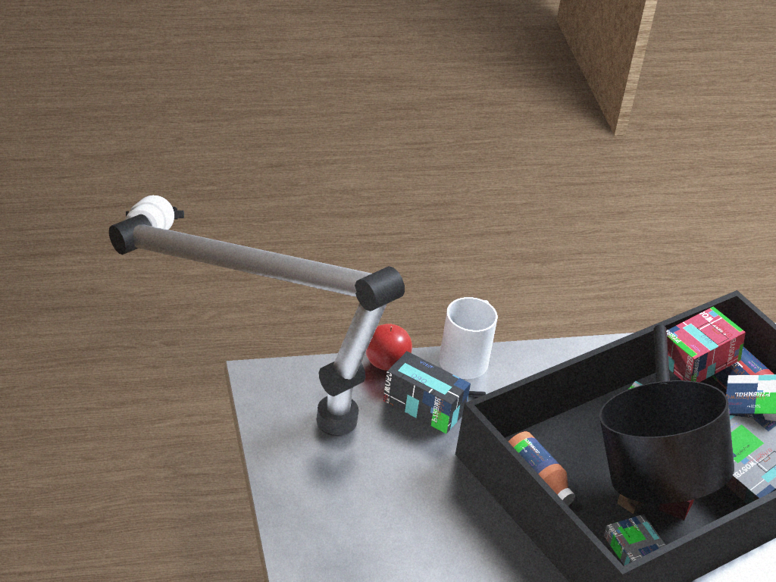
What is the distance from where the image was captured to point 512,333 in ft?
13.16

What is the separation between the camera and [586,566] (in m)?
2.57

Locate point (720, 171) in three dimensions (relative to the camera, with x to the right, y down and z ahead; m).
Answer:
(0.898, -0.322, 4.588)

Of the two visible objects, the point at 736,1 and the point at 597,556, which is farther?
the point at 736,1

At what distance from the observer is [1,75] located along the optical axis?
180.52 inches

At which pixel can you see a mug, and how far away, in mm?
[467, 337], 2880 mm

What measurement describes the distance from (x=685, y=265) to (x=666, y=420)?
156.3 centimetres

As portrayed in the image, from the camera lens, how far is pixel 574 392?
2.88 meters

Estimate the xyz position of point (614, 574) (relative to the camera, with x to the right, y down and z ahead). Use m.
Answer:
(0.335, 0.420, 2.512)

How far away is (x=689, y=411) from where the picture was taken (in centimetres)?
274.0

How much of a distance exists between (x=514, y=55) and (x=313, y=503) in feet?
8.18

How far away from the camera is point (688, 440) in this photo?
2560 mm

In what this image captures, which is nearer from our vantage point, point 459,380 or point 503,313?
point 459,380

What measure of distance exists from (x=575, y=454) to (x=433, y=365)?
0.28 meters

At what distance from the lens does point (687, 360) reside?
2.86 meters

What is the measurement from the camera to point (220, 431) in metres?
3.68

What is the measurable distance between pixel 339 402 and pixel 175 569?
2.586 feet

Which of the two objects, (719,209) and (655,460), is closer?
(655,460)
